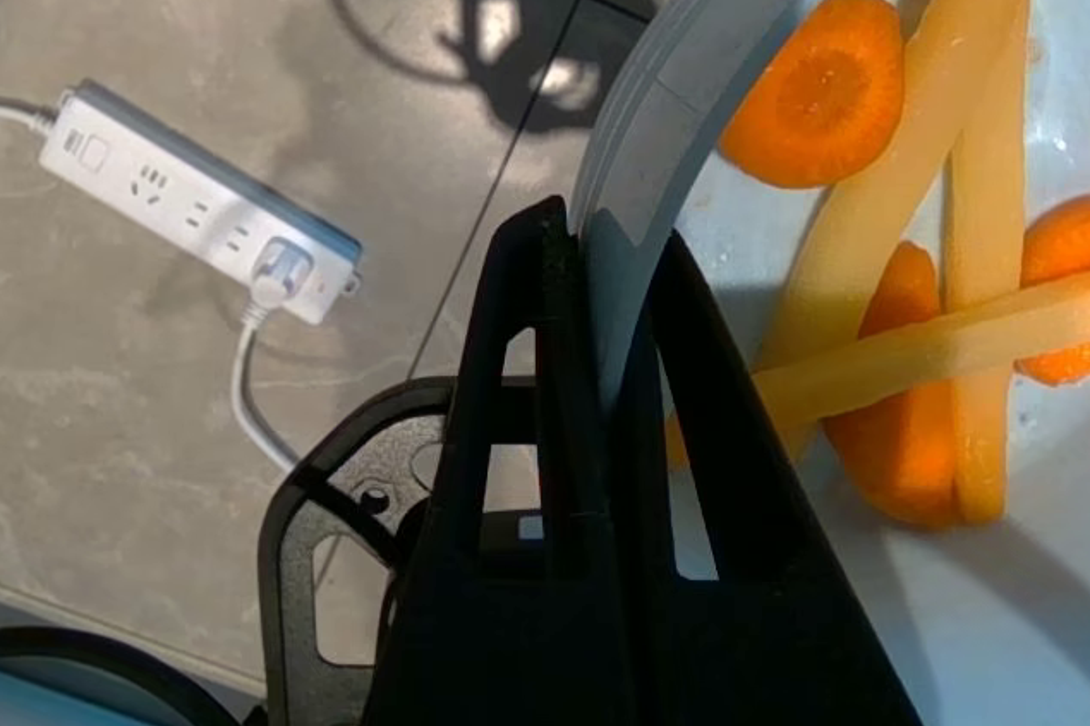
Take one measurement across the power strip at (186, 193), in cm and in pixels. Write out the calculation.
Actual span ≈ 21.9 cm
Edge pixels: (55, 116), (353, 291)
Apparent span = √((353 - 55)² + (291 - 116)²) = 346 px
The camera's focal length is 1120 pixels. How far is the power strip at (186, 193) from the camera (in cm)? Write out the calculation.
Depth = focal length · actual span / apparent span = 1120 · 21.9 / 346 = 70.9 cm
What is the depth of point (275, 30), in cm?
70.7
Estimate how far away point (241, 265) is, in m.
0.734
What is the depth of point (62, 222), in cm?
76.4
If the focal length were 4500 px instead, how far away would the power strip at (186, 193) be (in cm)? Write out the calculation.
Depth = focal length · actual span / apparent span = 4500 · 21.9 / 346 = 284.8 cm
